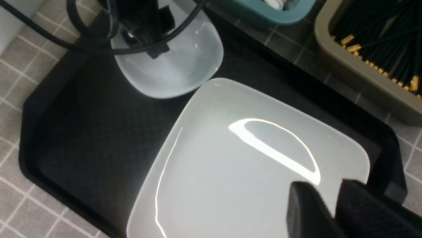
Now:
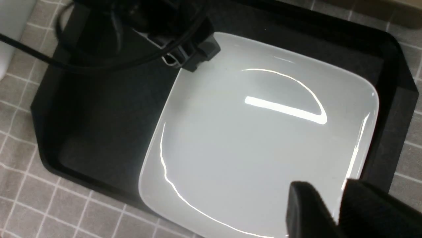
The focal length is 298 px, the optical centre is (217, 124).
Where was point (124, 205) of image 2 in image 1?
[97, 232]
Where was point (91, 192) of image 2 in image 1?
[64, 210]
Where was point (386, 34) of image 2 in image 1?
[386, 126]
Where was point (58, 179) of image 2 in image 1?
[31, 188]
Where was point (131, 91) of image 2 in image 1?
[134, 114]
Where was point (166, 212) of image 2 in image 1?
out of view
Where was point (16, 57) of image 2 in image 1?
[15, 45]
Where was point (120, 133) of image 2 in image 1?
[111, 155]
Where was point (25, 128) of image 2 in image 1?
[6, 124]
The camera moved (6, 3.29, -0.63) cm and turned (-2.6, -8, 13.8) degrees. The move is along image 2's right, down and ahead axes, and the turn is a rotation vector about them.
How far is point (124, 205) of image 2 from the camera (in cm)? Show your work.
In image 1: (97, 232)
Lens distortion: small
With the camera's turn undone = (97, 232) rotated by (2.6, 8, -13.8) degrees = (170, 232)
Disparity in x = 170 - 124 = 46 px
Pixels from centre = 170 - 217 = -47 px
Depth = (focal length · move right - pixels from centre · move ahead) / disparity = (298 · 6 - (-47) · (-0.63)) / 46 = (1788 - 29.61) / 46 = 1758.39 / 46 = 38.2 cm
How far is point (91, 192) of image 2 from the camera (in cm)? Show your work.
In image 1: (64, 210)
Lens distortion: small
With the camera's turn undone = (64, 210) rotated by (2.6, 8, -13.8) degrees = (136, 218)
Disparity in x = 136 - 91 = 45 px
Pixels from centre = 136 - 217 = -81 px
Depth = (focal length · move right - pixels from centre · move ahead) / disparity = (298 · 6 - (-81) · (-0.63)) / 45 = (1788 - 51.03) / 45 = 1736.97 / 45 = 38.6 cm
